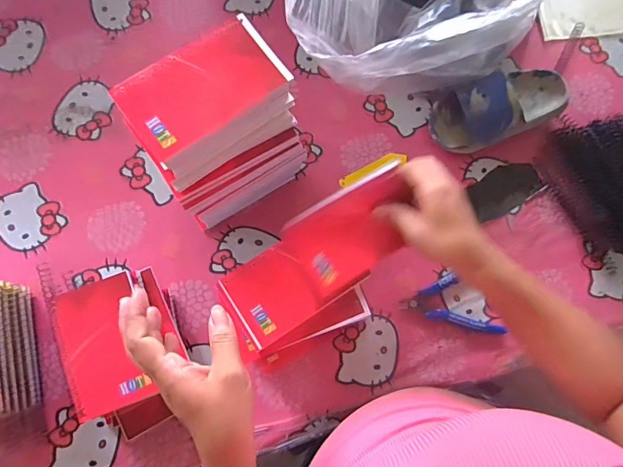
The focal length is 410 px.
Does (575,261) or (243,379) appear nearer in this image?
(243,379)

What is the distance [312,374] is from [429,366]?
0.436ft

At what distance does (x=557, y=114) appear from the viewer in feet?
1.729

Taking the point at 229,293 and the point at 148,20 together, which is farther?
the point at 148,20

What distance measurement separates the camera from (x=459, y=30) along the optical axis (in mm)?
431

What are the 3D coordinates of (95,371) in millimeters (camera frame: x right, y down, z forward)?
(-214, 138, 421)

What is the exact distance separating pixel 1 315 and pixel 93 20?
0.403m

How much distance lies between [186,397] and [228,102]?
0.245 m

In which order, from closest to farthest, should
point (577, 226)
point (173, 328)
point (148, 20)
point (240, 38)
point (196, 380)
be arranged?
1. point (196, 380)
2. point (240, 38)
3. point (173, 328)
4. point (577, 226)
5. point (148, 20)

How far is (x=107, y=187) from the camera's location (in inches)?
20.69

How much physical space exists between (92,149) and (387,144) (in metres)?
0.372

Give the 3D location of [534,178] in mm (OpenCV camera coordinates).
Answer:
(293, -72, 527)

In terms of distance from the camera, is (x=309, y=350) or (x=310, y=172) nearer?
(x=309, y=350)

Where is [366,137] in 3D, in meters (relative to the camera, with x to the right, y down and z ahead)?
(0.072, -0.123, 0.535)

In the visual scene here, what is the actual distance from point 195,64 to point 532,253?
0.427 meters

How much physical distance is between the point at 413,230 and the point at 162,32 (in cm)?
45.3

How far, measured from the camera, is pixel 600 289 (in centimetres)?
47.8

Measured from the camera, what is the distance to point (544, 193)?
1.672 ft

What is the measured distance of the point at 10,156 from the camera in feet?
1.762

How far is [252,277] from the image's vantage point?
41.4 centimetres

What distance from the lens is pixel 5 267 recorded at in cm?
50.2

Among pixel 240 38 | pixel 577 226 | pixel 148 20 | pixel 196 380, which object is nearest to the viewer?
pixel 196 380

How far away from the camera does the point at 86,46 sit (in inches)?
22.77
